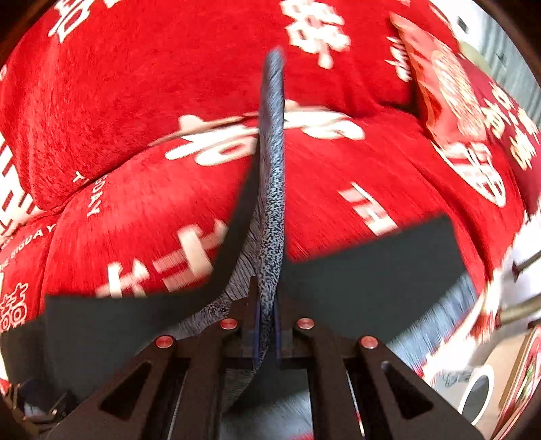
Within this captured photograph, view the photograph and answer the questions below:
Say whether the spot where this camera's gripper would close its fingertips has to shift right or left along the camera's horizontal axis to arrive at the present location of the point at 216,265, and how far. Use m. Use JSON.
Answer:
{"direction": "left", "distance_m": 0.052}

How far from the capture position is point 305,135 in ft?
1.123

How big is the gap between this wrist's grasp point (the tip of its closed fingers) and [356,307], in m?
0.086

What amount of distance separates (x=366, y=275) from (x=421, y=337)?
3.55 inches

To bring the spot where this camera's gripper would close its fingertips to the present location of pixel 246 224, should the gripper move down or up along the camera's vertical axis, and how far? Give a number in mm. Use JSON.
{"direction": "up", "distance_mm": 44}

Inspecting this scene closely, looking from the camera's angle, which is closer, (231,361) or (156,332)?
(231,361)

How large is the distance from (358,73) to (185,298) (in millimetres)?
528

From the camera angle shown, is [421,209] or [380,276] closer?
[380,276]

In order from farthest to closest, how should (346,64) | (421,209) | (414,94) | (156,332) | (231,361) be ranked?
(414,94) → (346,64) → (421,209) → (156,332) → (231,361)

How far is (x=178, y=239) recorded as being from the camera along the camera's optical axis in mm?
231

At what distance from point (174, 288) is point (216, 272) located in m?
0.050

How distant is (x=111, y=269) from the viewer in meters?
0.212

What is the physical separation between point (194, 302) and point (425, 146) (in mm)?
539

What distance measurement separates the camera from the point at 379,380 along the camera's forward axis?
44 mm

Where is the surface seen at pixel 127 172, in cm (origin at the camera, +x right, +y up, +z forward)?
(-26.1, 11.1, 32.1)

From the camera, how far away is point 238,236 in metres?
0.226

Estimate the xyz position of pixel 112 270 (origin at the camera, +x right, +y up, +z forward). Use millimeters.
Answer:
(-197, -51, 212)

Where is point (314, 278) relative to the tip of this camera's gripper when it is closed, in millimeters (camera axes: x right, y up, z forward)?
(42, -5, 46)

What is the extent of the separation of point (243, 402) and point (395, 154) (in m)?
0.421

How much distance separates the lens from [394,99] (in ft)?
1.303

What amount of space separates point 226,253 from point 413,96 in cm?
63.6

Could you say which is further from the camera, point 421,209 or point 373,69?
point 373,69

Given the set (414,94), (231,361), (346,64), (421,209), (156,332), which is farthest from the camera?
(414,94)

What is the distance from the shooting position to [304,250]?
0.703 feet

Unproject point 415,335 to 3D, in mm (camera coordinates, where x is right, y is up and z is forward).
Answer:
(140, -98, 139)

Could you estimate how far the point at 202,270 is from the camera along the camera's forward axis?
208 mm

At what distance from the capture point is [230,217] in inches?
9.58
